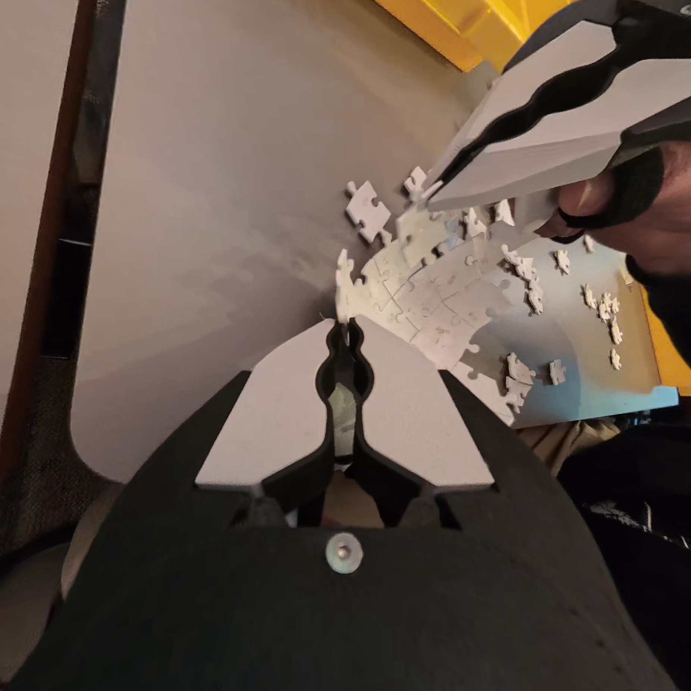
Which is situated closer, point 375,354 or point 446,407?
point 446,407

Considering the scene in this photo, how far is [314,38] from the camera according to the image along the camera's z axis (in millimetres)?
172

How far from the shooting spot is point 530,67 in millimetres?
124

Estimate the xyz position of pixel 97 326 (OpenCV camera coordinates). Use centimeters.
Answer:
(-8.2, -0.6, 10.0)

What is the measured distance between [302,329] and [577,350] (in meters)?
0.386

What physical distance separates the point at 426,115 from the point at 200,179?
7.64 inches

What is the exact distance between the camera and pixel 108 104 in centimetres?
11.9

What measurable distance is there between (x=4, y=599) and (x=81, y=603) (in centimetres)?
79.5

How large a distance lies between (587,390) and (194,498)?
46.0 cm

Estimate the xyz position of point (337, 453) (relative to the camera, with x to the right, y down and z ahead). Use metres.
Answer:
(-0.004, 0.054, 0.149)

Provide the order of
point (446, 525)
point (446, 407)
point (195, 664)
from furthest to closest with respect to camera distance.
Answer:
1. point (446, 407)
2. point (446, 525)
3. point (195, 664)

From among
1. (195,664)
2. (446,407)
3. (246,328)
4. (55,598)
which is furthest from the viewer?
(55,598)

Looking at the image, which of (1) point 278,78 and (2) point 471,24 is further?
(2) point 471,24

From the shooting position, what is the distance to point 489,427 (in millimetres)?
76

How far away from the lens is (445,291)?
168 mm

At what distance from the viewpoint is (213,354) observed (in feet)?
0.396

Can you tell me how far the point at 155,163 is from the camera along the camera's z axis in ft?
0.382

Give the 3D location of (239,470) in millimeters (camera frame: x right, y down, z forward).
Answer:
(-23, 27, 65)

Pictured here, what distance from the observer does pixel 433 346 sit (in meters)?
0.178

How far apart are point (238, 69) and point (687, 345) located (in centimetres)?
36.9

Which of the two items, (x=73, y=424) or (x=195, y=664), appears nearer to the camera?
(x=195, y=664)

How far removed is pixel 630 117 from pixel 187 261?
0.168 m

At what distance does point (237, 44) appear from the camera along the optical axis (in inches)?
5.63
